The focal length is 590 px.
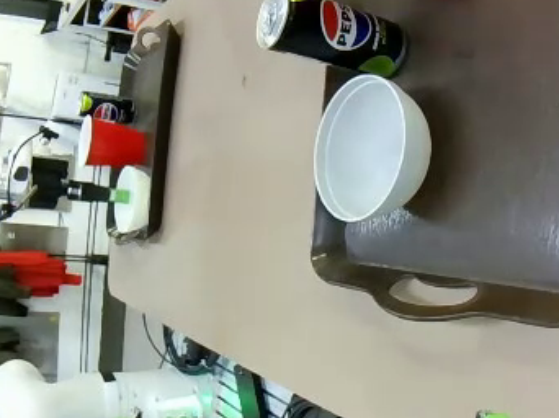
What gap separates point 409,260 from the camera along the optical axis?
46.5 centimetres

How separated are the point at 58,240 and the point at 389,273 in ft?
14.71

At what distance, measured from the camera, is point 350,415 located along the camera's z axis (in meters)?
0.51

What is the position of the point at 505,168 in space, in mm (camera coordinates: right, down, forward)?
(156, -30, 390)

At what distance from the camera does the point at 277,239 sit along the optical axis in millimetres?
651

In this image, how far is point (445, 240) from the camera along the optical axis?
0.43 m

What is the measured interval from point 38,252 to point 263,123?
4233mm

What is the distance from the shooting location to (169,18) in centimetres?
106.2

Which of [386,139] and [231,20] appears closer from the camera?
[386,139]

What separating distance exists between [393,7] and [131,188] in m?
0.65

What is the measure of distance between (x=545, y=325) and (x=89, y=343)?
15.469 feet

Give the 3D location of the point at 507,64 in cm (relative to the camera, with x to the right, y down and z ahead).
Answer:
(16.1, -10.5, 39.3)

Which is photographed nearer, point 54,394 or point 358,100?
point 358,100

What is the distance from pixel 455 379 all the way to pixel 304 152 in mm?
296

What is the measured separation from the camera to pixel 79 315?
4.57 metres

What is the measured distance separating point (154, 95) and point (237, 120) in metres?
0.37

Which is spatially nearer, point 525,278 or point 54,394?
point 525,278

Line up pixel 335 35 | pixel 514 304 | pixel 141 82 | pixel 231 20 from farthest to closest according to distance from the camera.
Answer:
pixel 141 82 > pixel 231 20 > pixel 335 35 > pixel 514 304

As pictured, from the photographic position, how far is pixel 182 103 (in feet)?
3.12

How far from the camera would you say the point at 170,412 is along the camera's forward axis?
106.4cm

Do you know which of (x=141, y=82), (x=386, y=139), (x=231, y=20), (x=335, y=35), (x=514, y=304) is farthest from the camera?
(x=141, y=82)

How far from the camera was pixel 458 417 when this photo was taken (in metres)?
0.40

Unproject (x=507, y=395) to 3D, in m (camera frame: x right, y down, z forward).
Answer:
(0.155, 0.125, 0.367)
